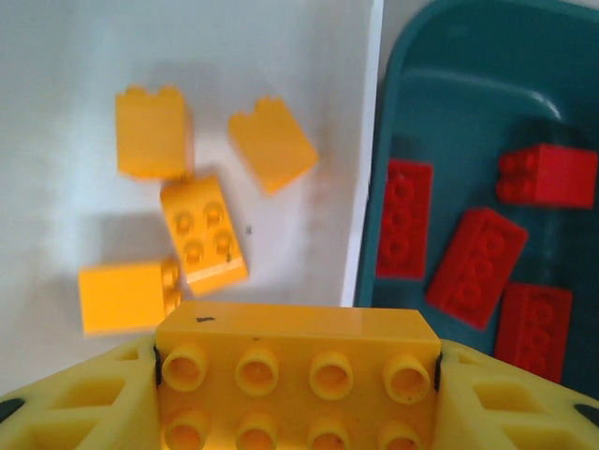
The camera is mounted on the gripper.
Input: Can you tell how far pixel (303, 248) is from the camera? A rough figure will do. Say it as you would aloud.
Output: twenty-two centimetres
Input: I'd like the distance from the camera to pixel (112, 34). A rough figure will do. Say it as you would aloud.
Output: twenty centimetres
Input: Checking: how far is pixel (22, 241) from my camera right now? A rough figure will do. Say it as you would aloud.
Output: twenty centimetres
Input: Tell me which of pixel (168, 88) and pixel (555, 179) is more distant from the lens.
Output: pixel (555, 179)
Input: How far does the camera sit from pixel (319, 319)? A rough figure will do. Say it as you would aloud.
Output: eight centimetres
Input: How far into the scene is pixel (259, 201), counting from the camera? A rough figure will do. Say it as you would aloud.
Output: twenty-two centimetres
Input: Determine the distance from pixel (319, 319) to pixel (112, 34). A rough figure will do. Say it as you would aloud.
Output: twenty centimetres
